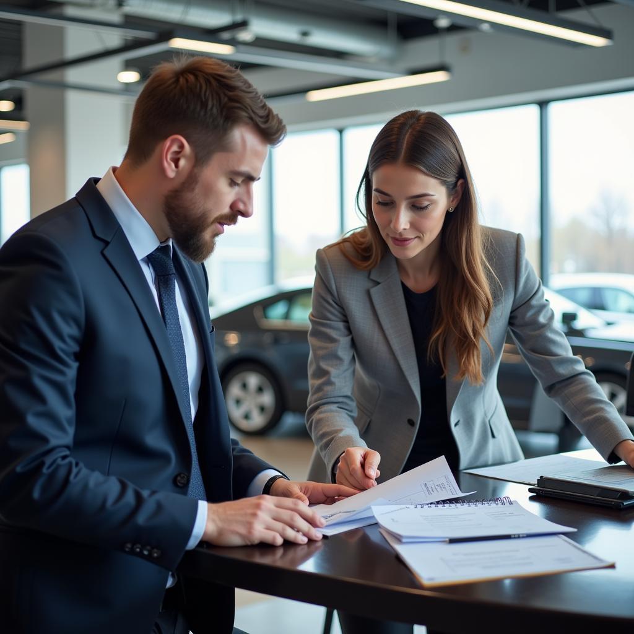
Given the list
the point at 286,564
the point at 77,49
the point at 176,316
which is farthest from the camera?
the point at 77,49

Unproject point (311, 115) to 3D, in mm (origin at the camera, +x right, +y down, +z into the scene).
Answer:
(-67, -2558, 11461)

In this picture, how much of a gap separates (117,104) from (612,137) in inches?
206

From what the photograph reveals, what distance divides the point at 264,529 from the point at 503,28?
17.5 ft

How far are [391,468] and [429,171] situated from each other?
75cm

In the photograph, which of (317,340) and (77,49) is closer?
(317,340)

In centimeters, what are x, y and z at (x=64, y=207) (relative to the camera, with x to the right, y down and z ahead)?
(-44, -19, 156)

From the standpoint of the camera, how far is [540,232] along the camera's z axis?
9.64 m

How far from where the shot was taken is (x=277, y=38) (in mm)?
9445

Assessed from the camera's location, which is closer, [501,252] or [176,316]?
[176,316]

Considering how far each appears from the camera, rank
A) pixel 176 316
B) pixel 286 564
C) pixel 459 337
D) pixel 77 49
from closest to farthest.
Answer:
pixel 286 564, pixel 176 316, pixel 459 337, pixel 77 49

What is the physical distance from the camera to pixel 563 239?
9.53 meters

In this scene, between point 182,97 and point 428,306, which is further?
point 428,306

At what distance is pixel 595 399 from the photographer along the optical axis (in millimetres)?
2213

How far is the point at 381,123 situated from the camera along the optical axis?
36.1 feet

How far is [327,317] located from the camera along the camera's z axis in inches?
92.8

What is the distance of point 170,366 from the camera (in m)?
1.54

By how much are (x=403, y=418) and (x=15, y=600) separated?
1.11 m

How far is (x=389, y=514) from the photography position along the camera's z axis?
1.62 m

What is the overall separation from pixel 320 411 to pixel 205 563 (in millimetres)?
812

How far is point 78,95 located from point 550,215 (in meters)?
5.17

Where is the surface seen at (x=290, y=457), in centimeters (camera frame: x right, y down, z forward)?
(-18, 98, 630)

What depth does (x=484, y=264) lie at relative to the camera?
2.33 meters
